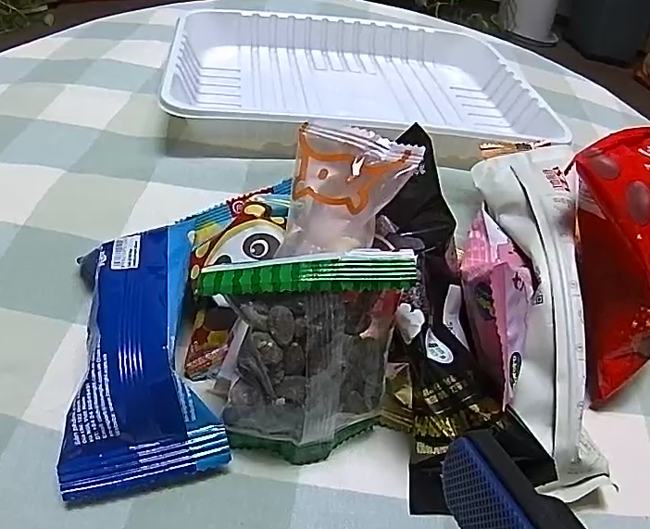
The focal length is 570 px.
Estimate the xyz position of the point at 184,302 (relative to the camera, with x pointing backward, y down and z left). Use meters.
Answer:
(-0.205, 0.014, 0.051)

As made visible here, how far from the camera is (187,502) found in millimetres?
175

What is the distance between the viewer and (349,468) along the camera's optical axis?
0.639ft

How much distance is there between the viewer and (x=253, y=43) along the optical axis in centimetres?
45.9

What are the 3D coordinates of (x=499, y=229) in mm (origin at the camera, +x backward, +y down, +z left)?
(-246, -15, -78)

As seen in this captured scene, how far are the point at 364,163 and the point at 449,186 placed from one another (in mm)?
147

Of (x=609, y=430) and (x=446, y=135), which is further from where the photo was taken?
(x=446, y=135)

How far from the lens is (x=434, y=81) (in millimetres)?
464

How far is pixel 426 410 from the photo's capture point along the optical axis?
192 millimetres

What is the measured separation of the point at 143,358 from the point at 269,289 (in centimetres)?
4.8

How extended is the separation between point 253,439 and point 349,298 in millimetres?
59

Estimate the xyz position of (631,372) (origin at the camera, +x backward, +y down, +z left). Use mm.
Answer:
(-227, 46, -140)

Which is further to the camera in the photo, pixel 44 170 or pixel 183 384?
pixel 44 170

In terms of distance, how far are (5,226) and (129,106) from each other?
0.142m

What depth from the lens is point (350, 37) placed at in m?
0.471

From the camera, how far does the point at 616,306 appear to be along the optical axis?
0.224m

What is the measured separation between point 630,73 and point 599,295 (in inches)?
92.00

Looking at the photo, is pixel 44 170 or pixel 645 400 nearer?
pixel 645 400

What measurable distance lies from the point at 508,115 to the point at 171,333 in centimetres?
34.0

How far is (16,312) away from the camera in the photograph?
221 mm

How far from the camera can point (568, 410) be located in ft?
0.611

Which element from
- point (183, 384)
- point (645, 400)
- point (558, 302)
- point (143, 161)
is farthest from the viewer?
point (143, 161)

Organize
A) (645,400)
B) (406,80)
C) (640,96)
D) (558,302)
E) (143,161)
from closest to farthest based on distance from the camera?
(558,302), (645,400), (143,161), (406,80), (640,96)
